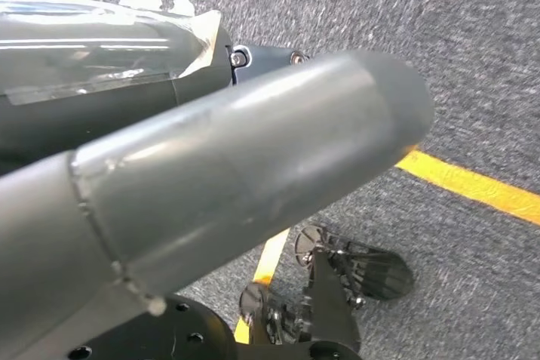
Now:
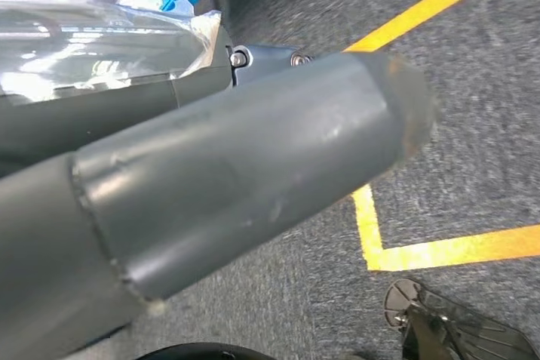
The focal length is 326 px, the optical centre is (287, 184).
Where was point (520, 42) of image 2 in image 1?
[416, 55]
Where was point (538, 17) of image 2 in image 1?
[430, 36]
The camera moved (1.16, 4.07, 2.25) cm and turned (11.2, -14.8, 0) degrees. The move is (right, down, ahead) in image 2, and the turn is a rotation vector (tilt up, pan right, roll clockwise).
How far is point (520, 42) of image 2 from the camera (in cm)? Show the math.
Match in image 1: (416, 55)
Lens distortion: small
Corrected for the turn = (416, 55) rotated by (-11.2, 14.8, 0) degrees = (515, 111)
Shift in y = 111 − 42 = 69 px
Pixels from centre = 111 − 184 = -73 px
Depth = (focal length × move down − pixels from centre × move ahead) / shift = (326 × 4.07 − (-73) × 2.25) / 69 = (1326.82 − (-164.25)) / 69 = 1491.07 / 69 = 21.6 cm
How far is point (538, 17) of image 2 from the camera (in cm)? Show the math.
Match in image 1: (430, 36)
Lens distortion: small
Corrected for the turn = (430, 36) rotated by (-11.2, 14.8, 0) degrees = (530, 91)
Shift in y = 91 − 17 = 74 px
Pixels from centre = 91 − 184 = -93 px
Depth = (focal length × move down − pixels from centre × move ahead) / shift = (326 × 4.07 − (-93) × 2.25) / 74 = (1326.82 − (-209.25)) / 74 = 1536.07 / 74 = 20.8 cm
